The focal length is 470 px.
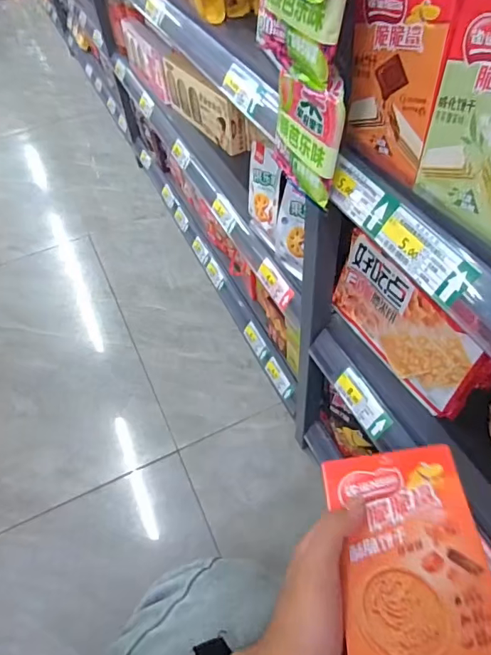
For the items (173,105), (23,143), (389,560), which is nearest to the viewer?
(389,560)

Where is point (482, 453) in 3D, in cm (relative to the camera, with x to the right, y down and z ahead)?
(25.8, 13.7, 50.6)

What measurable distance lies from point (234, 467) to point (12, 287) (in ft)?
2.654

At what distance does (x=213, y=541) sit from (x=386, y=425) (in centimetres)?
44.3

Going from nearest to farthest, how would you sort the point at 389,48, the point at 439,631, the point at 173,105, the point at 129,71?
the point at 439,631 → the point at 389,48 → the point at 173,105 → the point at 129,71

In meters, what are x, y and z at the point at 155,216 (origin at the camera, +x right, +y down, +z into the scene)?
(-0.282, -0.349, 1.457)

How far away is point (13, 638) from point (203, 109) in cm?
101.0

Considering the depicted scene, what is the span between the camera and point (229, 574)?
15.07 inches

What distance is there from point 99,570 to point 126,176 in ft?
4.181

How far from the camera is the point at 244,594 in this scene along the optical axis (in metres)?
0.369

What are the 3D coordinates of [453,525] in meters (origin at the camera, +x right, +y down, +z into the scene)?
(0.137, 0.130, 0.306)

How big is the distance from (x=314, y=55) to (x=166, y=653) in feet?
1.482

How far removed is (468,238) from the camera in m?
0.343

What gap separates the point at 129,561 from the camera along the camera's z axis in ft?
2.675

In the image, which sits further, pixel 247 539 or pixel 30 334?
pixel 30 334

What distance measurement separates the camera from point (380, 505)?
32.5cm

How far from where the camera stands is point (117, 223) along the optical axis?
1.440m

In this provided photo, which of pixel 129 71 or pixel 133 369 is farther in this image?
pixel 129 71

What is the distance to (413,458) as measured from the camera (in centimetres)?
34.1

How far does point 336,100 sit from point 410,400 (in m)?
0.350

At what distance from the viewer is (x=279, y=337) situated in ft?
2.899

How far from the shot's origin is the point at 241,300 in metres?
1.021

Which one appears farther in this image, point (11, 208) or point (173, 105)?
point (11, 208)
